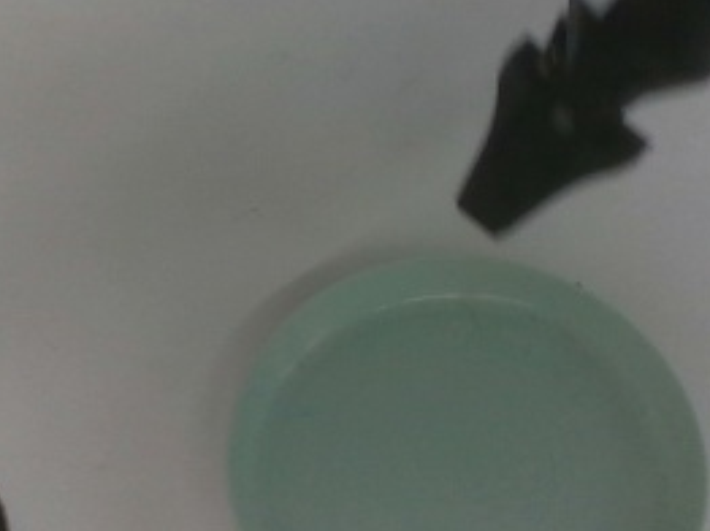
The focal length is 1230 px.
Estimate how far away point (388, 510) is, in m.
0.504
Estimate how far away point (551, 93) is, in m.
0.404
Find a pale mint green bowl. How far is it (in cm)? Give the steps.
Position in the image: (470, 464)
Edges: (231, 474), (703, 474)
Span in pixels = 703 - 231 = 472 px
Actual span: about 19.3 cm
Distance from the camera = focal length * actual span / span in pixels = 1230 * 19.3 / 472 = 50.3 cm
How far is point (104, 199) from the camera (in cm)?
61.4
